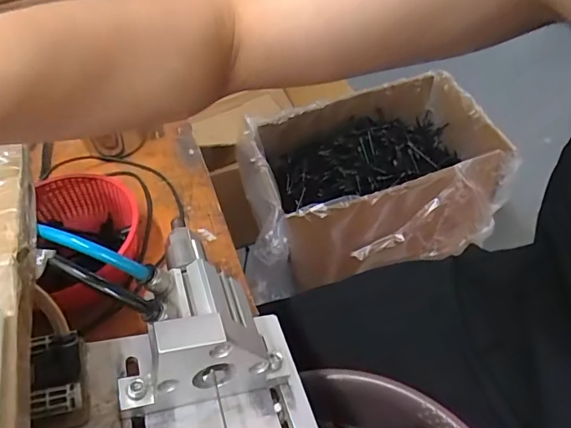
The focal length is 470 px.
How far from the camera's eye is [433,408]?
0.48m

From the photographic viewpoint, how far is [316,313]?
564 mm

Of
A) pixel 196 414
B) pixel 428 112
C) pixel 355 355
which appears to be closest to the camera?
pixel 196 414

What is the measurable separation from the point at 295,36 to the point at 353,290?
36.7cm

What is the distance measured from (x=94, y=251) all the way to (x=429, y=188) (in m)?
0.69

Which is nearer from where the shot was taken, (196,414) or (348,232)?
(196,414)

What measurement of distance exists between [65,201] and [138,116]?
0.884 ft

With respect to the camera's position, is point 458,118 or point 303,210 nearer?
point 303,210

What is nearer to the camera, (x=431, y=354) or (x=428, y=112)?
(x=431, y=354)

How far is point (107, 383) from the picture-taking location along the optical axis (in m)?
0.30

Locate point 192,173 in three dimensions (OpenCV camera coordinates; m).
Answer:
(-0.100, -0.043, 0.501)

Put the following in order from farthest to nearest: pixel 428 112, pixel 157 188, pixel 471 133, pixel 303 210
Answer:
1. pixel 428 112
2. pixel 471 133
3. pixel 303 210
4. pixel 157 188

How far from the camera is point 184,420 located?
291 mm

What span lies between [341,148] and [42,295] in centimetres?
81.2

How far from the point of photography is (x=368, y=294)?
562 mm

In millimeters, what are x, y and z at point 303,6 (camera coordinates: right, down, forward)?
(10, -115, 258)

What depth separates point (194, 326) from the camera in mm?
264

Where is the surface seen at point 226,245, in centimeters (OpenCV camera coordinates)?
(-5.4, 2.9, 43.0)

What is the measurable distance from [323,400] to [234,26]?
1.463 feet

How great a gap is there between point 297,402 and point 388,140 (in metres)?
0.74

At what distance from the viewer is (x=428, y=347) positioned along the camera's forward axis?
52.6cm

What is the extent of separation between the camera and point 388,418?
1.703 ft

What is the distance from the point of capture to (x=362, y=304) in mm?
558
